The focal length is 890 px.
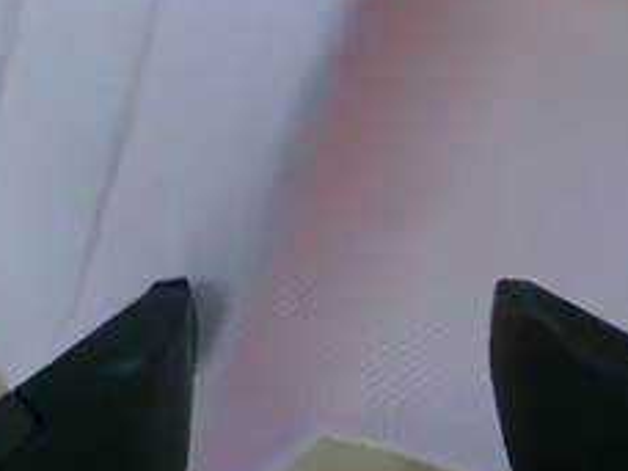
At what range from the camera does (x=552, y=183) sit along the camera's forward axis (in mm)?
149

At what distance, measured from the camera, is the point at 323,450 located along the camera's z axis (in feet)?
0.63

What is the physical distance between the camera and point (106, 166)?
0.13m

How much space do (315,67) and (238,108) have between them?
0.041ft

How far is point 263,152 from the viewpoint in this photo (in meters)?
0.12

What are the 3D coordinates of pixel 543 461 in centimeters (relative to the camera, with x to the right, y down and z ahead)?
(1.9, 1.9, 7.8)

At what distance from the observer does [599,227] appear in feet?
0.49

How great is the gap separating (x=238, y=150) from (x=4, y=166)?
0.04 m

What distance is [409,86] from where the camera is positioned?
148 mm

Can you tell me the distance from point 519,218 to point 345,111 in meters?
0.03

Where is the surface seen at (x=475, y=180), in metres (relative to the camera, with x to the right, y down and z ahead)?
(0.026, -0.009, 0.152)

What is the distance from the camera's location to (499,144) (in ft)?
0.49

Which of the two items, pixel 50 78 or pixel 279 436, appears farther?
pixel 279 436

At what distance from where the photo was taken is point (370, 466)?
19.1 centimetres

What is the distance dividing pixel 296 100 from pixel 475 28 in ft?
0.13

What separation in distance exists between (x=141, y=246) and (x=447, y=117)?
5.5cm

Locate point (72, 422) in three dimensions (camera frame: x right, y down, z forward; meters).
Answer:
(-0.018, 0.014, 0.067)

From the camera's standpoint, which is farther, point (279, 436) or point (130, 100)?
point (279, 436)

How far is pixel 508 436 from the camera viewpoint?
0.09 m

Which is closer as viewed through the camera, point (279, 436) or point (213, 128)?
point (213, 128)
